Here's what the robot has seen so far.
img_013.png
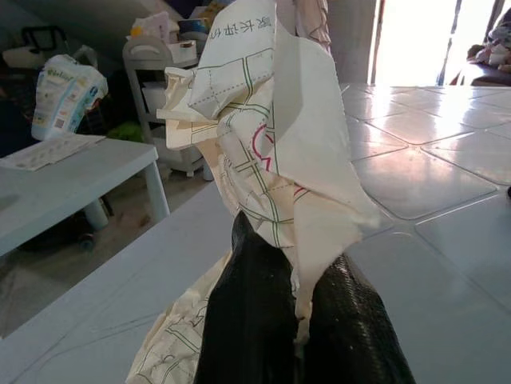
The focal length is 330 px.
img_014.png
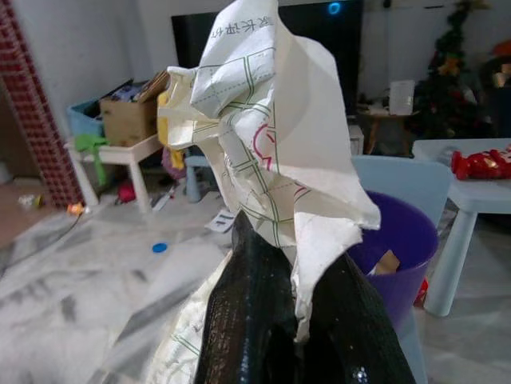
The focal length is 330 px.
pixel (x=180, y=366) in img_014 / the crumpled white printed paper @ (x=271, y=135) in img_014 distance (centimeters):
8
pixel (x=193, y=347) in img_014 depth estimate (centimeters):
10
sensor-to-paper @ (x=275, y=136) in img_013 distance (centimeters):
7
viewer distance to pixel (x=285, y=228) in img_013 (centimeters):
7
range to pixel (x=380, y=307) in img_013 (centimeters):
6
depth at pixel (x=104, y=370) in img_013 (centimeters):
14
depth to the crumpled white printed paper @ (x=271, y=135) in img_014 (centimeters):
7
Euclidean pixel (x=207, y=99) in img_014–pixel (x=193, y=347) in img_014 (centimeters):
7
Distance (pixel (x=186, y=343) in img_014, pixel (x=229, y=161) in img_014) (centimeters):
6
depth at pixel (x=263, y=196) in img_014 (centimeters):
7
